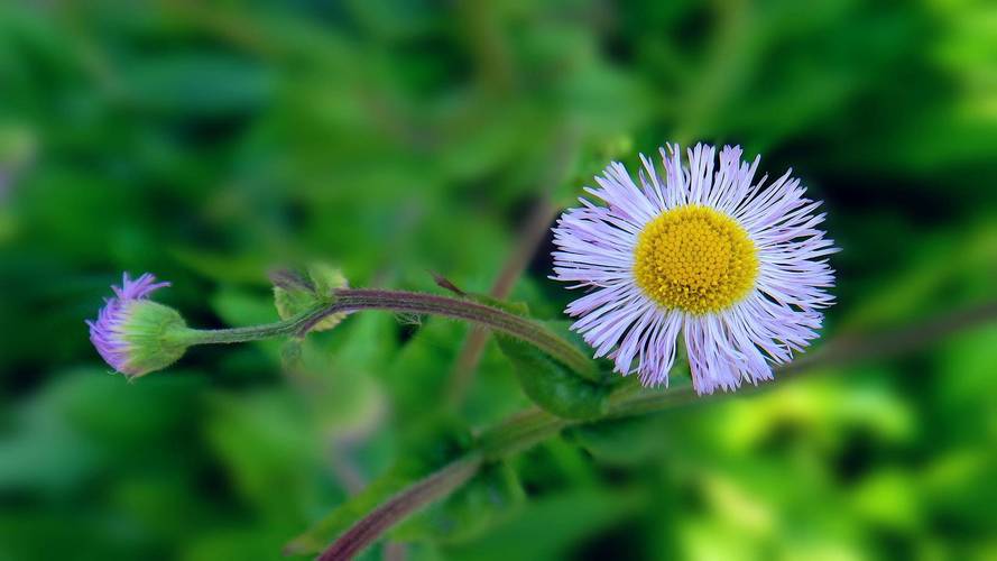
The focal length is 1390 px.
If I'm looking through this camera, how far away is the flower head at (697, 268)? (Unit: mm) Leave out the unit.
112

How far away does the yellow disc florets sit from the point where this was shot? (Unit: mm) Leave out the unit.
112

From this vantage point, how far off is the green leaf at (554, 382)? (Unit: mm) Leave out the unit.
112

